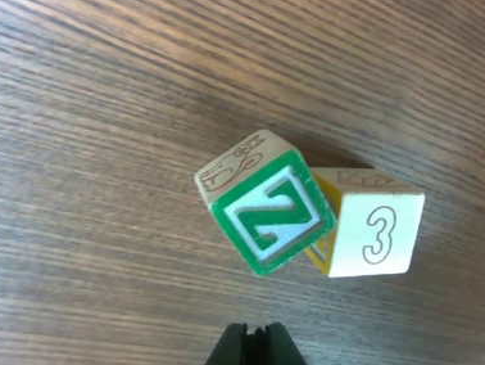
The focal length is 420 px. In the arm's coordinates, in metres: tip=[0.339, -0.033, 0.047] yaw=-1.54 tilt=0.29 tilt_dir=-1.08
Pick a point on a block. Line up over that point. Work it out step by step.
Block: pixel (263, 197)
Going straight down, the gripper lands at: (214, 238)
Gap right in the picture: about 0.010 m
Gap up in the picture: about 0.026 m
Picture right, in the arm's axes = (cos(yaw), sin(yaw)) = (cos(-1.54), sin(-1.54)) = (0.031, -1.000)
Picture up, in the arm's axes = (-sin(yaw), cos(yaw)) = (1.000, 0.031)
Move = gap right * picture right + gap up * picture up = 0.010 * (0.031, -1.000) + 0.026 * (1.000, 0.031) = (0.026, -0.009) m
New position = tip + move = (0.339, -0.033) + (0.026, -0.009) = (0.365, -0.042) m
Length of the move = sqrt(0.026^2 + (-0.009)^2) = 0.028 m
Lined up before the move (within 0.02 m)? 0.028 >= 0.02, so no
